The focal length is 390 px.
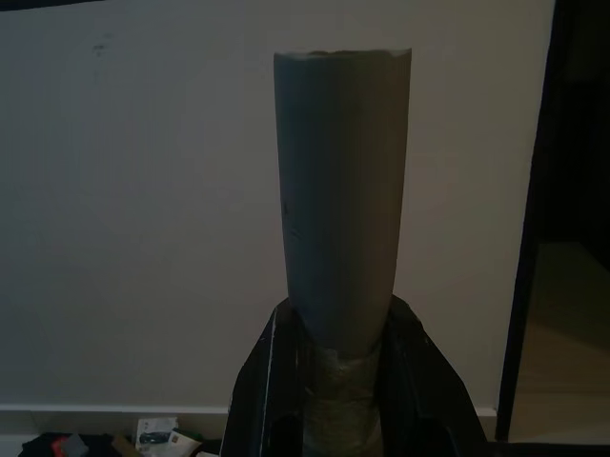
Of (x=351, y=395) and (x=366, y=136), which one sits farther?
(x=351, y=395)

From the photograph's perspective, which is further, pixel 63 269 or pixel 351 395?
pixel 63 269

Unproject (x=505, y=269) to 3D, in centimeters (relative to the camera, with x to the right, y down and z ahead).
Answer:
(37.9, 8.8, 71.0)

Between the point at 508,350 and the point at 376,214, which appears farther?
the point at 508,350

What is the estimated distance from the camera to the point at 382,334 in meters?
0.082

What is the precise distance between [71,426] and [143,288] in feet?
1.507

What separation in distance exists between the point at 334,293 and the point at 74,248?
86.9 centimetres

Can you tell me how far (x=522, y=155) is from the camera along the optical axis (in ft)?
2.093

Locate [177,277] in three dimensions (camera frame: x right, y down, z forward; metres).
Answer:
(-0.250, 0.112, 0.793)

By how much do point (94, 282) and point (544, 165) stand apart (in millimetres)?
888

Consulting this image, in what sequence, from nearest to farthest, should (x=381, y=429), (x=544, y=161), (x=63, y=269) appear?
(x=381, y=429) < (x=544, y=161) < (x=63, y=269)

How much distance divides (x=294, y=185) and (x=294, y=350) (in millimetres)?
31

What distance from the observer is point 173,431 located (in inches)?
34.69

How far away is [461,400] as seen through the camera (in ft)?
0.221

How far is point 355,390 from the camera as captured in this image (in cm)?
8.4

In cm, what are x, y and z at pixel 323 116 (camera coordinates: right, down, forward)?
(0.4, -1.7, 6.1)

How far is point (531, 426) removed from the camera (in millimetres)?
854

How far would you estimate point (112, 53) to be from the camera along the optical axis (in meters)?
0.664

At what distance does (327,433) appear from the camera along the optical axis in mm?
88

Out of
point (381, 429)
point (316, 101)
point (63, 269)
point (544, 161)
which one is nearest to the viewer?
point (316, 101)

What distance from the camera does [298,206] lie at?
0.225ft

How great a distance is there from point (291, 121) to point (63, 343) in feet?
3.363
